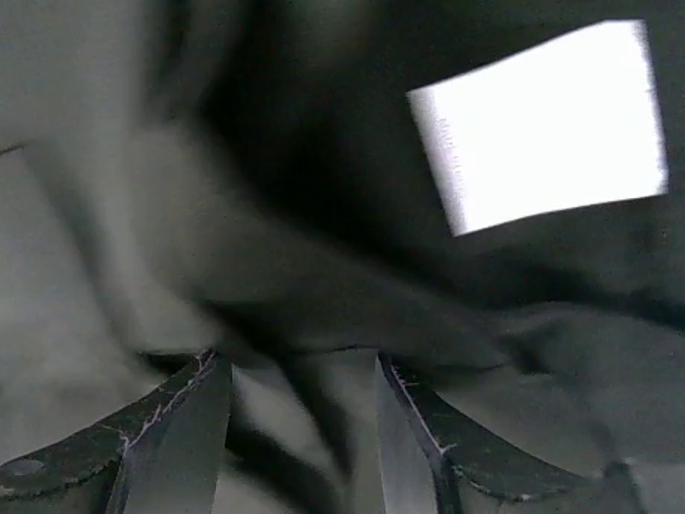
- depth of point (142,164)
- 0.130 m
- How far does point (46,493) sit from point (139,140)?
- 0.086 m
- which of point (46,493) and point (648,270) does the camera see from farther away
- point (648,270)
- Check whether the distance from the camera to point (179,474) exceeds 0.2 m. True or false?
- false
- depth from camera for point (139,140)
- 0.126 m
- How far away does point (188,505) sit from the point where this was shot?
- 0.104 m
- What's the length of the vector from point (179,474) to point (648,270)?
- 0.097 m
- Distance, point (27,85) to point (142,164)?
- 0.033 m
